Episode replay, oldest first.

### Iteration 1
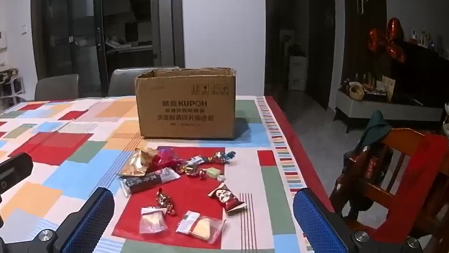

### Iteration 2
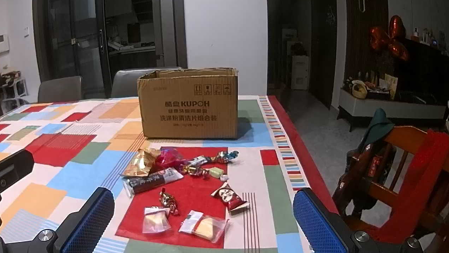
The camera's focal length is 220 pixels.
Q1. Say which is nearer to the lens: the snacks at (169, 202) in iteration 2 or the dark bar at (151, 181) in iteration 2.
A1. The snacks is in front.

